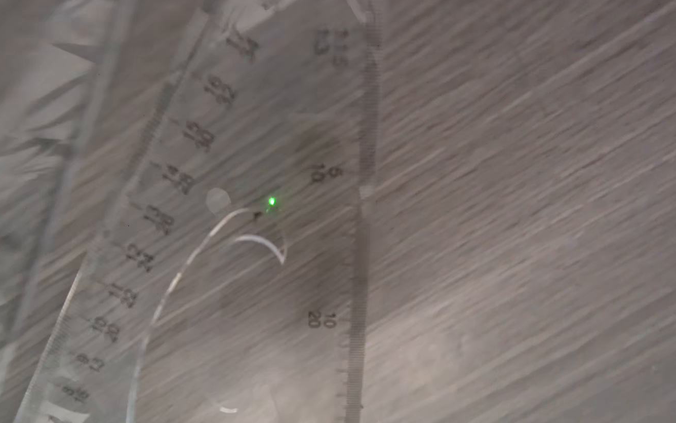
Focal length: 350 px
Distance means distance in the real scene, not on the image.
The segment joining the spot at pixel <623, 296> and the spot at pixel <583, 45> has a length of 8 centimetres.
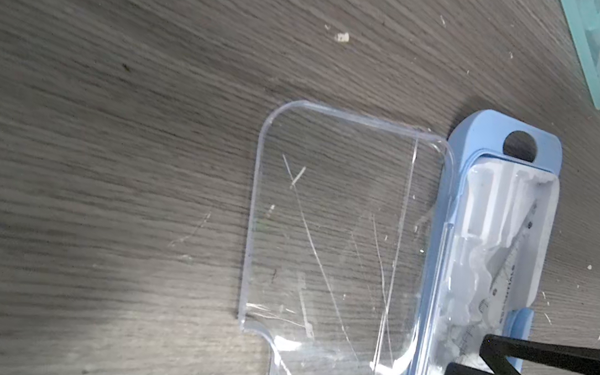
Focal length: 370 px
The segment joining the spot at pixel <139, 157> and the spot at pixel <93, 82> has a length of 2 centimetres.
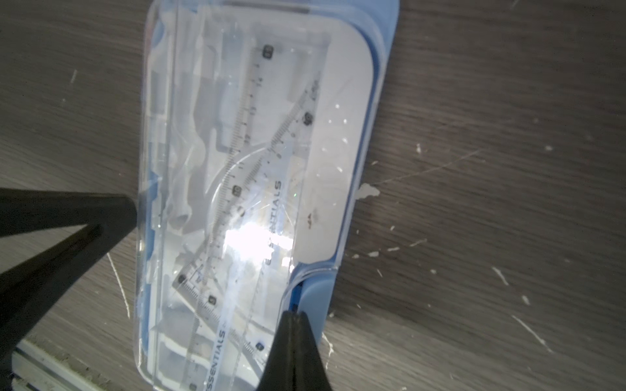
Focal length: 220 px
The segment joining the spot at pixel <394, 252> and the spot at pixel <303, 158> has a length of 6 centimetres.
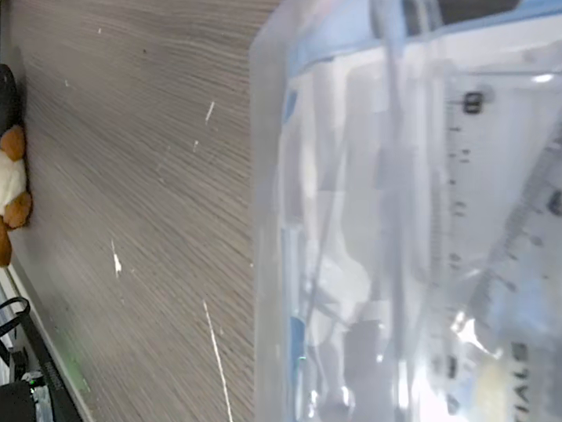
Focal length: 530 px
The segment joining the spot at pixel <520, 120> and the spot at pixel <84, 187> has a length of 31 centimetres.
